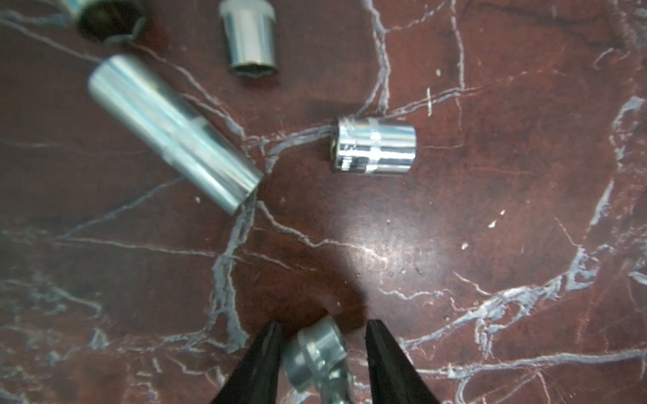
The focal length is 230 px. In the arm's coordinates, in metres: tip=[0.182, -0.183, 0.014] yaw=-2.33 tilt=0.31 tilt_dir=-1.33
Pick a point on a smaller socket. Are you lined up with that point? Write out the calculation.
Smaller socket: at (315, 351)
Going straight down, the gripper lands at: (322, 329)
Offset right in the picture: about -0.004 m
Offset up in the picture: about -0.001 m
Picture right, in the arm's axes = (cos(yaw), sin(yaw)) = (cos(-2.33), sin(-2.33)) = (-0.688, -0.725)
Picture up, in the arm's axes = (-sin(yaw), cos(yaw)) = (0.725, -0.688)
Move = offset right * picture right + offset up * picture up = -0.004 * (-0.688, -0.725) + (-0.001) * (0.725, -0.688) = (0.002, 0.004) m
Target = tip + move = (0.182, -0.183) + (0.002, 0.004) = (0.184, -0.179) m
Length of the move = sqrt(0.002^2 + 0.004^2) = 0.004 m
Lined up (within 0.02 m)? 0.004 < 0.02, so yes
